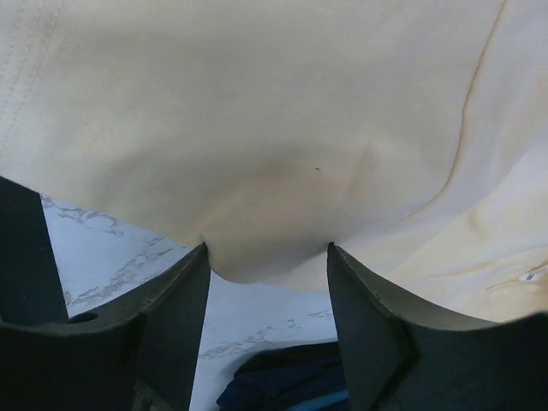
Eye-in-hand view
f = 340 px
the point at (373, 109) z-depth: 14 cm
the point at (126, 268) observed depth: 16 cm
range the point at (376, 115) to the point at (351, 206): 5 cm
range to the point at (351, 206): 17 cm
